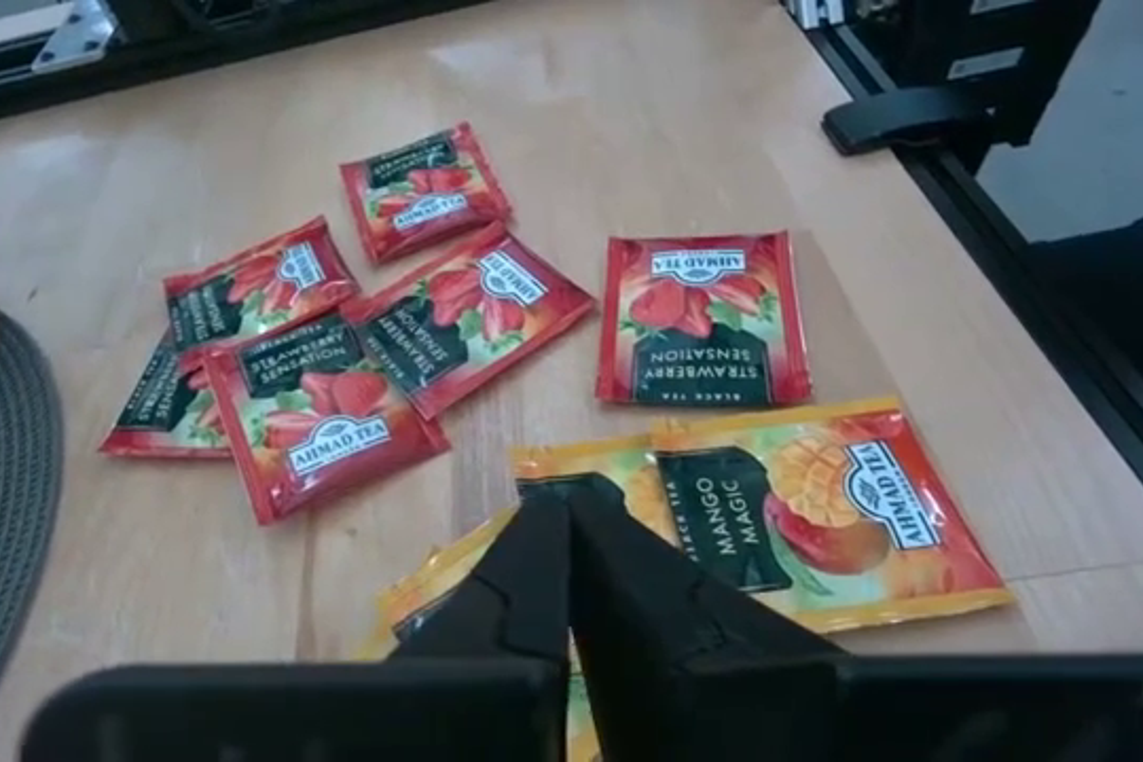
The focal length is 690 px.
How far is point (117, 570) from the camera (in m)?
0.221
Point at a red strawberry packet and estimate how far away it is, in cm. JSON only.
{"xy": [426, 193], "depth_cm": 29.8}
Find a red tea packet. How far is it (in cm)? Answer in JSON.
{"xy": [703, 335], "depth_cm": 22.6}
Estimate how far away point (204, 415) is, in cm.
24.8
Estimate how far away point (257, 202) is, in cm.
33.2
